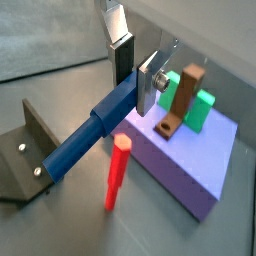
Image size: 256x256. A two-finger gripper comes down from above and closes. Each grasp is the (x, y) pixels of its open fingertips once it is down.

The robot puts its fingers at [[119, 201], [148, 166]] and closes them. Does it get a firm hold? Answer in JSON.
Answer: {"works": false, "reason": "slips"}

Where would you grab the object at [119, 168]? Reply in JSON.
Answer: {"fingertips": [[102, 159], [134, 171]]}

